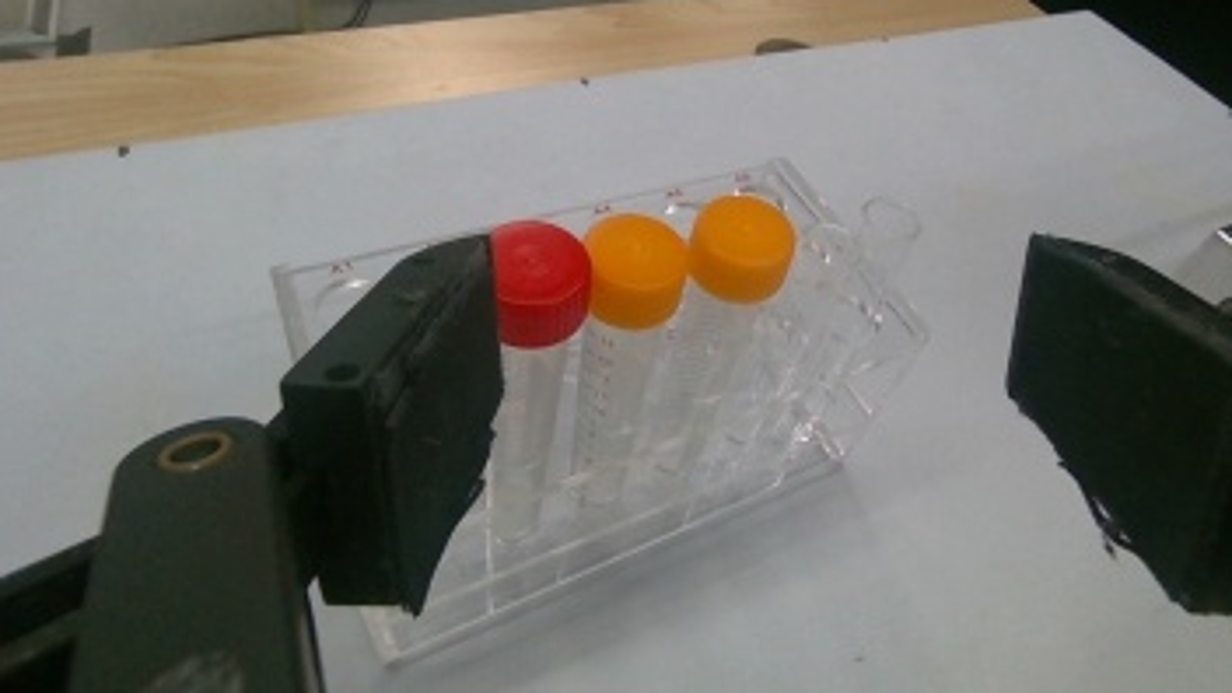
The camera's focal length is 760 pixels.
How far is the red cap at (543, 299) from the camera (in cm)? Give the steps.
Physical span ≈ 2.2 cm
Endpoints: (538, 220), (547, 346)
Apparent span = √((547 - 538)² + (346 - 220)²) = 126 px
Distance from the camera = focal length · physical span / apparent span = 760 · 2.2 / 126 = 13.3 cm
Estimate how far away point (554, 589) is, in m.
0.217
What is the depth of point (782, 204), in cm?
23.8
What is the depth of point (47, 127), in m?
0.330
